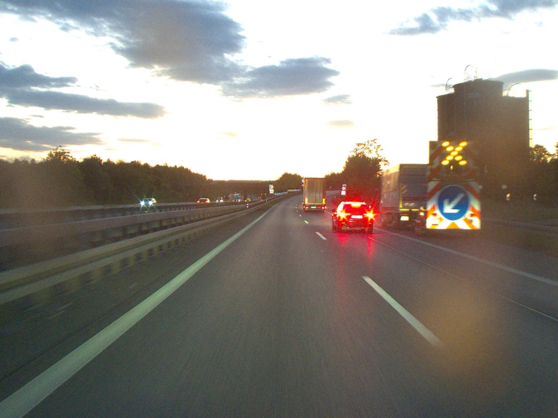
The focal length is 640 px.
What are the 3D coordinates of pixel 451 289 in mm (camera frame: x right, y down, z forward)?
(3044, 1359, 11247)

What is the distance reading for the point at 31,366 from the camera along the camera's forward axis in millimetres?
5976

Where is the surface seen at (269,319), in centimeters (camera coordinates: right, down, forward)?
(-12, 136, 827)

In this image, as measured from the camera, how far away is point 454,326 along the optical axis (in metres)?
7.85

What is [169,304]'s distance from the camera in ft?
30.9

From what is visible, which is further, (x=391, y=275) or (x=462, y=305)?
(x=391, y=275)

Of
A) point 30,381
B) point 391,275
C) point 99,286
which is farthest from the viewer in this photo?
point 391,275

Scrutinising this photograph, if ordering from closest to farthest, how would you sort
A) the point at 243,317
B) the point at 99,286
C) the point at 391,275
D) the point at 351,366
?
the point at 351,366
the point at 243,317
the point at 99,286
the point at 391,275

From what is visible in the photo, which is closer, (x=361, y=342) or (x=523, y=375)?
(x=523, y=375)

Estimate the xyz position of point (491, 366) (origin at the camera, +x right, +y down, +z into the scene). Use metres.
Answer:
(1.98, 1.40, 5.94)

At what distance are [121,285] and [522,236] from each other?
698 inches

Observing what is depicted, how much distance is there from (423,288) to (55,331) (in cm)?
633

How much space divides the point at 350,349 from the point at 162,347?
1969 mm

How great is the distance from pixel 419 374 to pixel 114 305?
511cm

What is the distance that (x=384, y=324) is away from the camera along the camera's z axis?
795 cm

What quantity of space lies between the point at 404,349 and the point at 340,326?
1.41 meters

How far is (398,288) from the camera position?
11297mm

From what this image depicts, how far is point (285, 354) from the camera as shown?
21.0 ft

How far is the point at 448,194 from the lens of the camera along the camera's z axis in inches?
1070

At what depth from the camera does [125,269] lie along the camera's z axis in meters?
14.1

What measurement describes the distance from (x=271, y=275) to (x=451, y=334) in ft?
19.8

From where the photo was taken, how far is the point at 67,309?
909 centimetres

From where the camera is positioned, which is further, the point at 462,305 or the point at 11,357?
the point at 462,305
